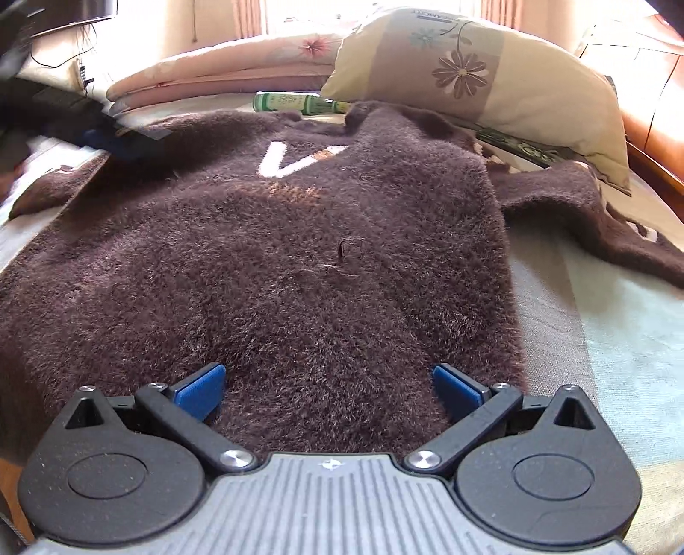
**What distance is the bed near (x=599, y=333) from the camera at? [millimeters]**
That's 178 millimeters.

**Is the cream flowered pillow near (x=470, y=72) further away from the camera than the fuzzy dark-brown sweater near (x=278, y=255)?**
Yep

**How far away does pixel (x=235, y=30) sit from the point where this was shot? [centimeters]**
213.1 centimeters, roughly.

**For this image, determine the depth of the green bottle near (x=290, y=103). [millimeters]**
583 millimeters or so.

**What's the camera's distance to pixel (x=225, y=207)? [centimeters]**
Pixel (x=225, y=207) sits about 27.0 centimeters away.

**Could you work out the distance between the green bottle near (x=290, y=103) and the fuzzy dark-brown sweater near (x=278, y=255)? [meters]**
Roughly 0.523 meters.

